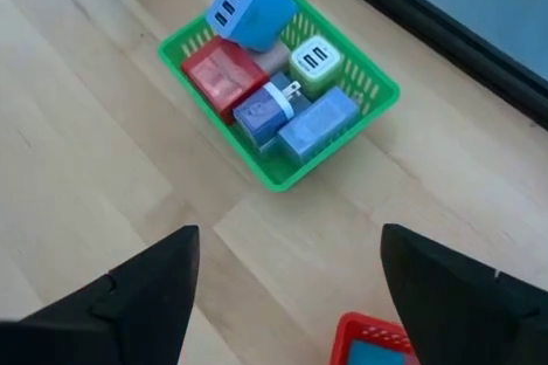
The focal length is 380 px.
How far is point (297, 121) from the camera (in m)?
0.268
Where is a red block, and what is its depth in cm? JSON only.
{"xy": [222, 71], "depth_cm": 27.8}
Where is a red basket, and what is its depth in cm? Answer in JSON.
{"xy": [360, 326], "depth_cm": 23.1}
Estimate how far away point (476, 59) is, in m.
0.300
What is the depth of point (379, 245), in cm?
28.3
